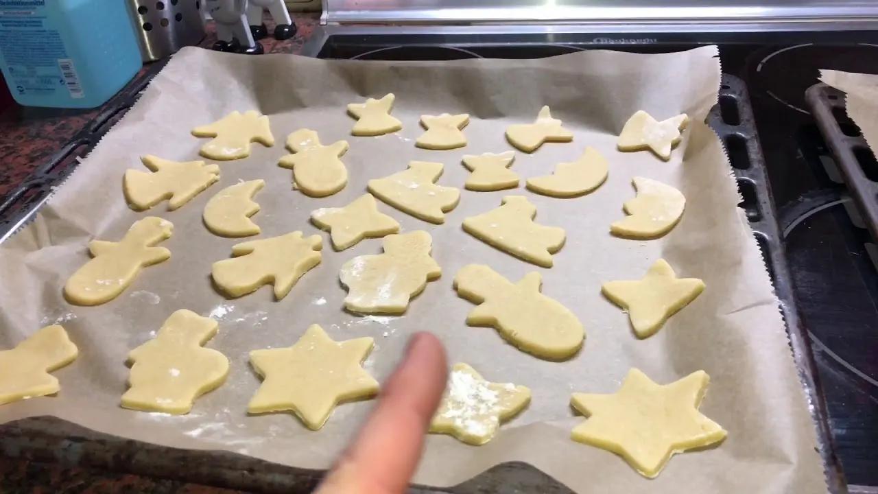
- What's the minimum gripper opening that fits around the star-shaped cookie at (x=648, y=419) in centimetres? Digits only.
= 6.8
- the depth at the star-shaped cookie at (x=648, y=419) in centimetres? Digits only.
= 44.0
